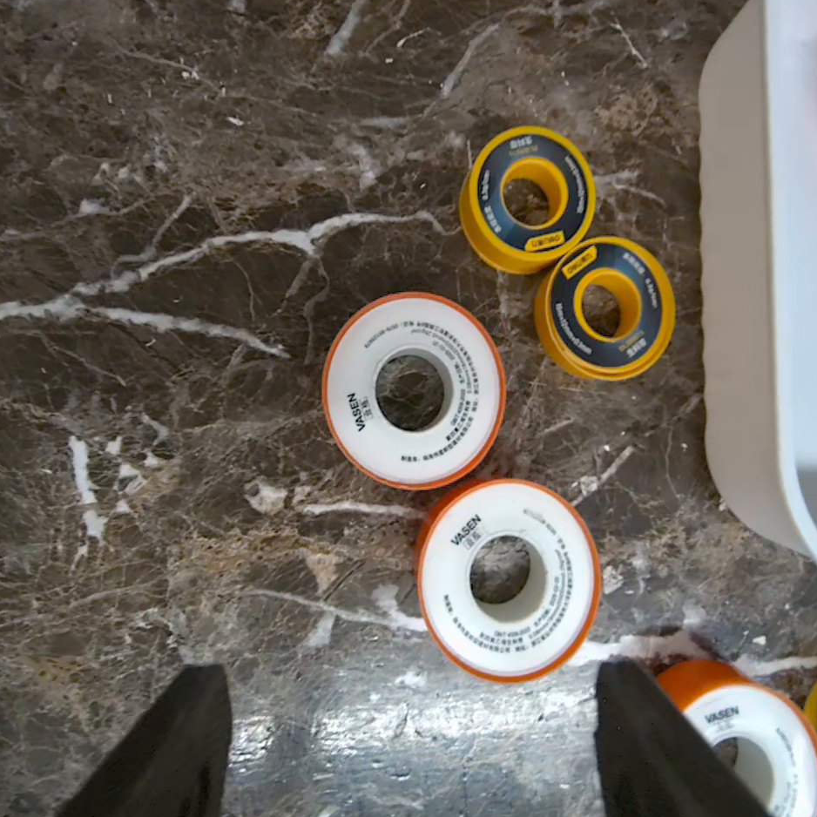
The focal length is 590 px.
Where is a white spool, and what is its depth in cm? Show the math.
Position in the image: (406, 326)
Edge pixels: (323, 391), (503, 391)
Span in pixels = 503 - 323 = 180 px
Real span ≈ 7.0 cm
Depth = focal length * real span / span in pixels = 590 * 7.0 / 180 = 22.9 cm
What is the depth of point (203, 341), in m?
0.245
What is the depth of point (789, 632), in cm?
25.8
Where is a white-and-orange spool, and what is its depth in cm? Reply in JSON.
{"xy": [731, 706], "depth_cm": 23.0}
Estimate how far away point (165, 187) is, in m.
0.249
